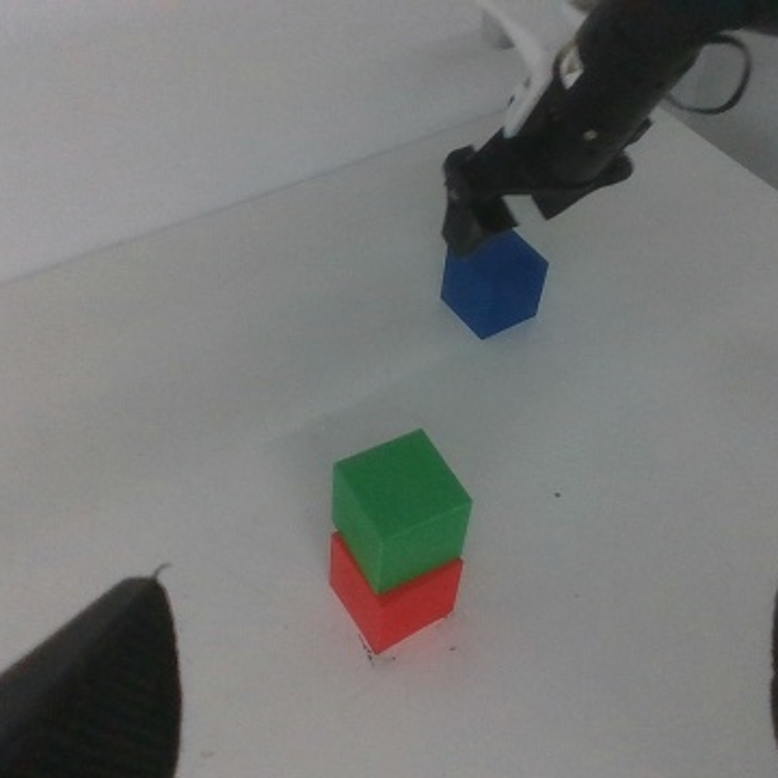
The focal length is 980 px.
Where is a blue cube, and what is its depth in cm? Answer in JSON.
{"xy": [493, 279], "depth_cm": 63.7}
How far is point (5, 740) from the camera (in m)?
0.08
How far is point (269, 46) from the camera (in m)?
0.68
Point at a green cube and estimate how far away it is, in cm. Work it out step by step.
Position in the image: (403, 504)
Edges: (372, 450), (432, 570)
Apparent size = √((432 − 372)² + (570 − 450)²) = 134 px
True size ≈ 6.6 cm
Depth = focal length × true size / apparent size = 980 × 6.6 / 134 = 48.3 cm
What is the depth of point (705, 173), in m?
0.79
